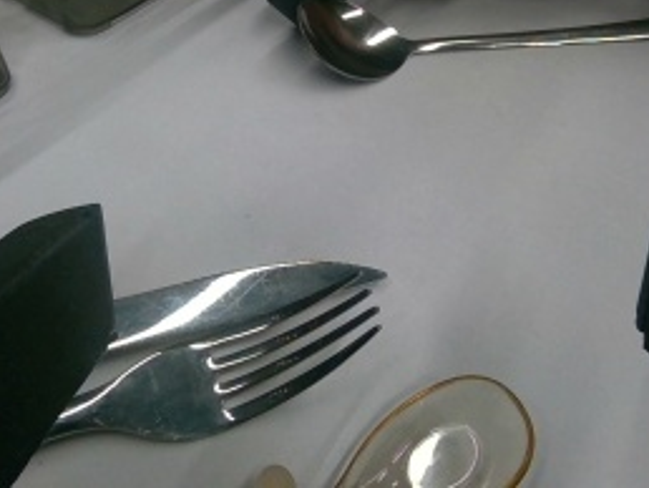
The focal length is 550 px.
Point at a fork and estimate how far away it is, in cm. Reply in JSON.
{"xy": [169, 401], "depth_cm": 12.6}
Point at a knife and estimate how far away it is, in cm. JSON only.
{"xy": [230, 303], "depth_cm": 14.6}
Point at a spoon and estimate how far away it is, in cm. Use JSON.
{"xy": [355, 41], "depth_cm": 20.1}
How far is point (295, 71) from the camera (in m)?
0.214
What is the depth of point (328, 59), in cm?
20.3
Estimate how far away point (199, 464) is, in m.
0.121
